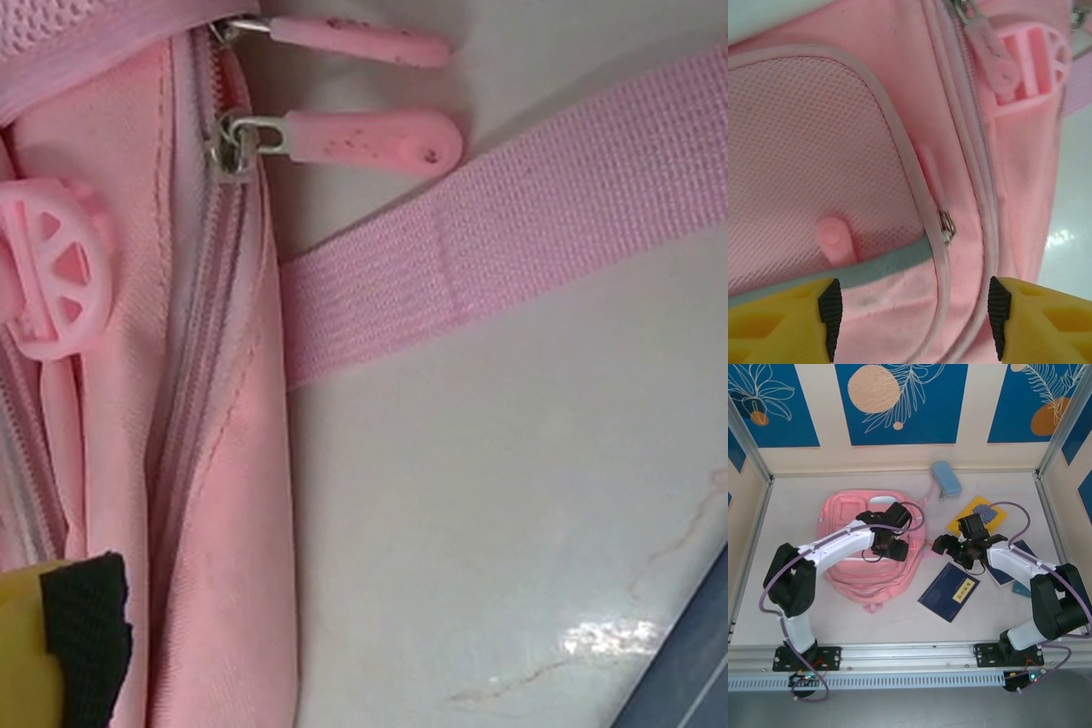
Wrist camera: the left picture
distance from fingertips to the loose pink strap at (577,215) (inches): 2.8
